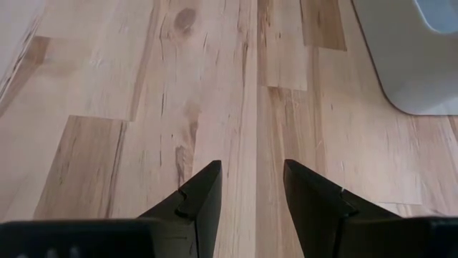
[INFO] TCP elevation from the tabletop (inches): 2
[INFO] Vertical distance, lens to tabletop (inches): 6
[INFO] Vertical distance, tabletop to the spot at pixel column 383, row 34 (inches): 1
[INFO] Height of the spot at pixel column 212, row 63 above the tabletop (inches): 0
